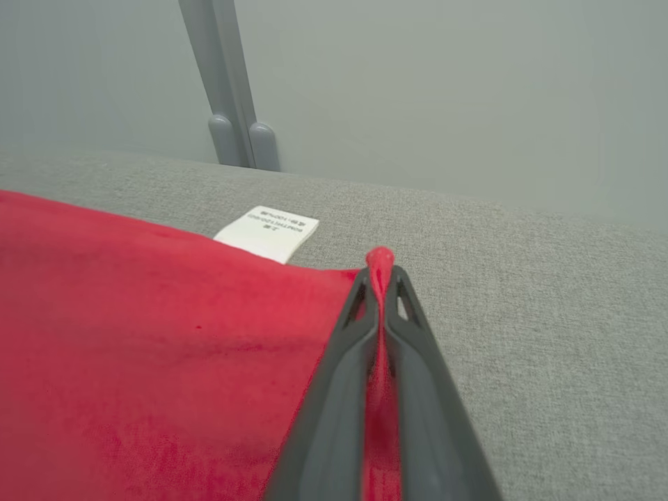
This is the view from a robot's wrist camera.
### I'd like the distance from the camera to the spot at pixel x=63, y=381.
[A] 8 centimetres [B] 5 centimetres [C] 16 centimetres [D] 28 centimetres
[C]

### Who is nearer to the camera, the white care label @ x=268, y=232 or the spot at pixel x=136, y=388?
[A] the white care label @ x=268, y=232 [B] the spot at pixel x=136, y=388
[B]

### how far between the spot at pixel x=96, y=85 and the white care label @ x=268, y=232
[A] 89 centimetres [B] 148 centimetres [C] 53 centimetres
[C]

